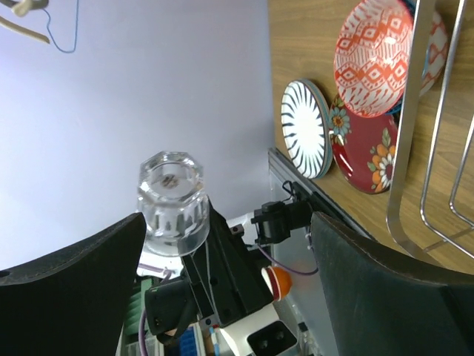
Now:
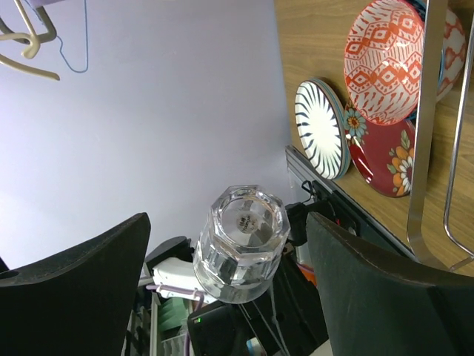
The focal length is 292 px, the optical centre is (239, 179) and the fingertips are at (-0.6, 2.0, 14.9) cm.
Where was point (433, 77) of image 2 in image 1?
[418, 70]
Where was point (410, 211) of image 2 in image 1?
[390, 199]
